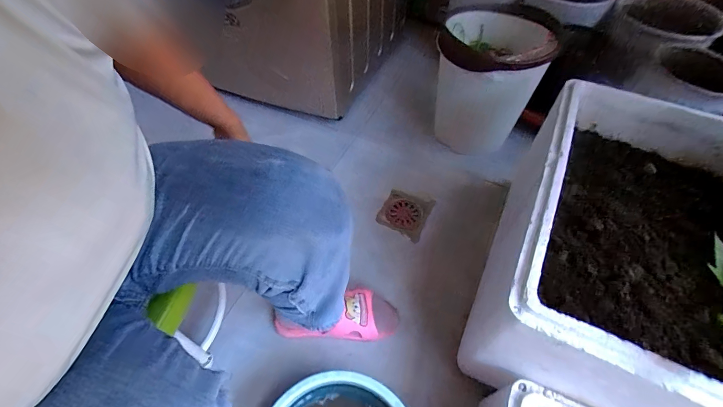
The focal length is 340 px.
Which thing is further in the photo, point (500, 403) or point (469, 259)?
point (469, 259)

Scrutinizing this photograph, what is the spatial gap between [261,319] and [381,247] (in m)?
0.284

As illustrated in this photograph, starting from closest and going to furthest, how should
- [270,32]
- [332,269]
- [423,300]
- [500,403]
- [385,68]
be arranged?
[332,269] < [500,403] < [423,300] < [270,32] < [385,68]

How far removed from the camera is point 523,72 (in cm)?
72.2

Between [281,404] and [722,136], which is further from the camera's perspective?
[722,136]

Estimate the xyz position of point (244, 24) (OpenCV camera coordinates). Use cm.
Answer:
(-28.9, -44.1, 84.3)

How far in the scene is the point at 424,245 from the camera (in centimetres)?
77.1

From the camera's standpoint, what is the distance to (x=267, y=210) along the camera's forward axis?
0.282 m

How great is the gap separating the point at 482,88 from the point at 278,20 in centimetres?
51.2

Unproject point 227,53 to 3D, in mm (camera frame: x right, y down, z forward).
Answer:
(-368, -413, 940)

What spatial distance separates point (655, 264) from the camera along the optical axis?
0.488 meters

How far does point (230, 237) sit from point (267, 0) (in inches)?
27.25

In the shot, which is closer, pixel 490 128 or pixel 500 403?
pixel 500 403

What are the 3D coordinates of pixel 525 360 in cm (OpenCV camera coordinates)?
(19.7, 18.8, 41.1)

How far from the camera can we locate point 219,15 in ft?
2.770

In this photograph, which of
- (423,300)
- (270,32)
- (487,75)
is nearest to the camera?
(423,300)

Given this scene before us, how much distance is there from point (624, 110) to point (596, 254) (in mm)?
314

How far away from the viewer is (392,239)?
2.533ft

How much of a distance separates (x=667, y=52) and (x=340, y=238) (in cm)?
110.6

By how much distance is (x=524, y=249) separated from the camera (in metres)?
0.406

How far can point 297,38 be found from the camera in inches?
32.99

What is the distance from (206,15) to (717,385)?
43.81 inches

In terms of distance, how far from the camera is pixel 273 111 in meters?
1.047
